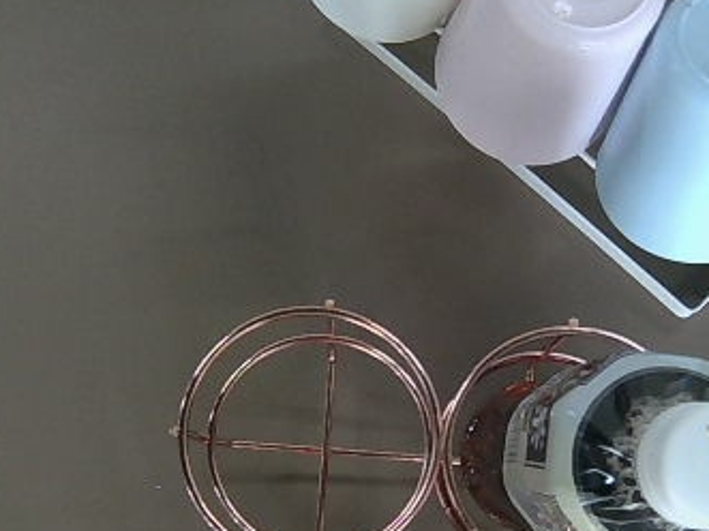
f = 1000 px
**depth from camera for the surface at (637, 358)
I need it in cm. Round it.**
31 cm

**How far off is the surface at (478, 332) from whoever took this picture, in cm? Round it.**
46 cm

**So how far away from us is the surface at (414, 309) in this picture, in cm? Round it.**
47 cm

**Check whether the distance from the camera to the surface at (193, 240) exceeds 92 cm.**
no

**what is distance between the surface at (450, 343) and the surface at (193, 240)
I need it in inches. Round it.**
5 in

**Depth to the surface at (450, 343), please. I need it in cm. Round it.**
46 cm

